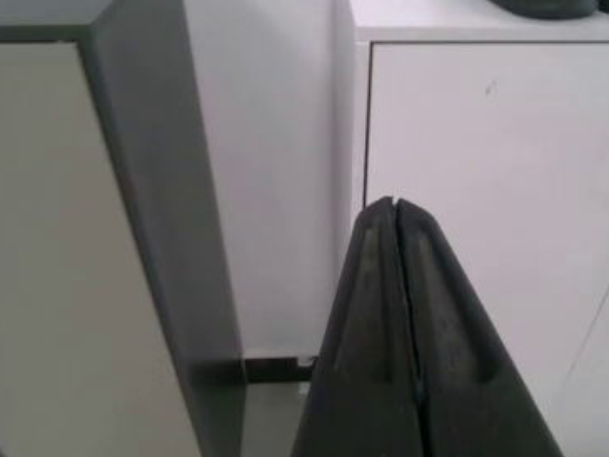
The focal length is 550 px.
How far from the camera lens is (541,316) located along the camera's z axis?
21.98 inches

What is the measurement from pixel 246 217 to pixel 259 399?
35.8 cm

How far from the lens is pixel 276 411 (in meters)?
0.971

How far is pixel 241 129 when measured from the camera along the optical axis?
0.742m

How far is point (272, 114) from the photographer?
2.373 feet

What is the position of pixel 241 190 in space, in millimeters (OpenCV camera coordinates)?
(-90, -54, 809)

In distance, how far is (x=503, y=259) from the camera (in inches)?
19.93

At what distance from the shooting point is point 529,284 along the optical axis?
52.9 cm

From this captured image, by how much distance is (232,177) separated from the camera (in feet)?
2.601

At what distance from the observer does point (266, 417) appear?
0.962 m

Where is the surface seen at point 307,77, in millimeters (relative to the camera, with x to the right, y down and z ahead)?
(6, -188, 685)

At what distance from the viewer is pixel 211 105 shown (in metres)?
0.714

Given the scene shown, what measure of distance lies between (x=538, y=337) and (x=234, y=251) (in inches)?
18.92

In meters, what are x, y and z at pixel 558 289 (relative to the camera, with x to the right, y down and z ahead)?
(0.259, 0.062, 0.532)
